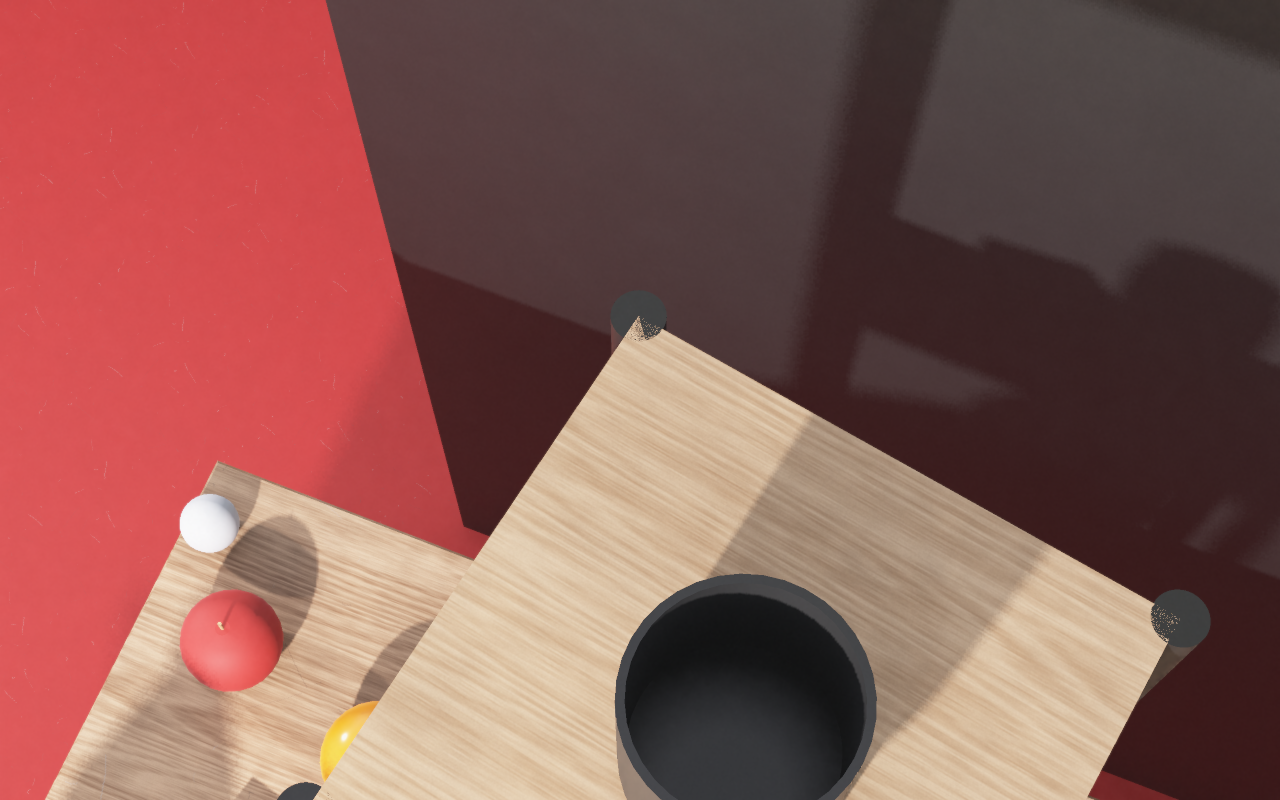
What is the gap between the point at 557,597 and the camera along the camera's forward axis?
67.5 centimetres

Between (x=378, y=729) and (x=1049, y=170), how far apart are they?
0.62m

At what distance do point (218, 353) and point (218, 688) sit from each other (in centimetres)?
117.4

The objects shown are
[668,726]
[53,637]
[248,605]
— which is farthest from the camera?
[53,637]

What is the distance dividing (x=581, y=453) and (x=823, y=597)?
101 millimetres

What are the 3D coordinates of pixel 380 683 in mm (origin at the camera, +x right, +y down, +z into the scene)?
(-174, 190, 1295)

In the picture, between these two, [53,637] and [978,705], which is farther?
[53,637]

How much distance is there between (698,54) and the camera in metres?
1.16

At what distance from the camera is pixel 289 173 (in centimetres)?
247.5

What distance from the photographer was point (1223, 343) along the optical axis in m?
1.23

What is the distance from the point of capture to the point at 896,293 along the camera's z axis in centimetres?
133.6

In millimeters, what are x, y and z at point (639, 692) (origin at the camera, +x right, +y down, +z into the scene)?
(0, 99, 651)

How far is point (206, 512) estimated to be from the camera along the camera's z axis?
1298 mm

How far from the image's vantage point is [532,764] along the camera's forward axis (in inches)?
25.73

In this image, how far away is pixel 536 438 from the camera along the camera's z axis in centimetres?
190.6

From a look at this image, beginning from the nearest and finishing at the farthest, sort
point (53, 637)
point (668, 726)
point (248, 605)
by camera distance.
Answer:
point (668, 726)
point (248, 605)
point (53, 637)

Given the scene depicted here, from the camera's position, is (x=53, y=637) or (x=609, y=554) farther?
(x=53, y=637)

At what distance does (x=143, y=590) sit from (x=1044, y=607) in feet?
5.76

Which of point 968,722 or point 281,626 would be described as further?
point 281,626

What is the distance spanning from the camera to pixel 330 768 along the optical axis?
3.994ft

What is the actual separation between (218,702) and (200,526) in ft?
0.39

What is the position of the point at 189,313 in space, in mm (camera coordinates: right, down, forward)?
(-560, -108, 2401)

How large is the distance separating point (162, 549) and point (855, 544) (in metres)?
1.73
